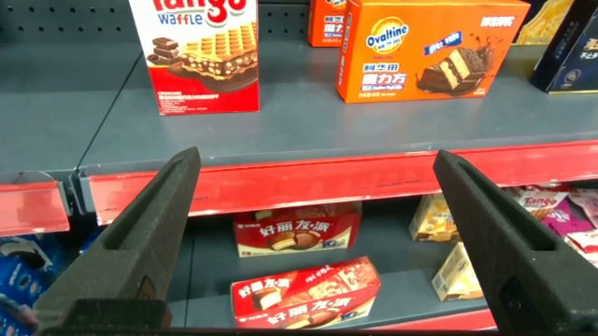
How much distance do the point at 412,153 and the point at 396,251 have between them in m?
0.458

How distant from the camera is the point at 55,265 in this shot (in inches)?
22.53

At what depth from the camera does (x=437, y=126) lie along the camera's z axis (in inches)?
11.62

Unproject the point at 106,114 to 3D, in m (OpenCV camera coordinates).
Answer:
(-0.188, -0.053, 0.299)

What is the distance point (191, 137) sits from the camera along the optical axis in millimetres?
268

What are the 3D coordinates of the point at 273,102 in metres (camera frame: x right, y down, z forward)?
(-0.026, -0.069, 0.324)

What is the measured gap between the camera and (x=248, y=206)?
0.262 metres

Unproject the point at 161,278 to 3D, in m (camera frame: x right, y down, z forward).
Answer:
(-0.039, 0.032, 0.087)

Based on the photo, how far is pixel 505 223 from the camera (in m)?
0.085

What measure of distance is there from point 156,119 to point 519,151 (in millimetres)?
346

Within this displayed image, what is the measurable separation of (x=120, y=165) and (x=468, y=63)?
34.6 cm

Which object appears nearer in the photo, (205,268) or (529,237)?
(529,237)

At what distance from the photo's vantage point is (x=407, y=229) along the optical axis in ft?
2.343

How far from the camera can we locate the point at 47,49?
0.434 m

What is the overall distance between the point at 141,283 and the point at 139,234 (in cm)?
1.3

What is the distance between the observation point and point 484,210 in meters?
0.092

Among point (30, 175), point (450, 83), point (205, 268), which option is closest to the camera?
point (30, 175)

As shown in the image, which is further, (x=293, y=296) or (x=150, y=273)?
(x=293, y=296)

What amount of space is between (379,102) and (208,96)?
0.178 m

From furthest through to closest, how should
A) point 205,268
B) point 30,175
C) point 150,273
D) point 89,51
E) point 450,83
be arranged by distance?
point 205,268, point 89,51, point 450,83, point 30,175, point 150,273

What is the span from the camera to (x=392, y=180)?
276 millimetres

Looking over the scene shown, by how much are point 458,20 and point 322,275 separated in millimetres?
401
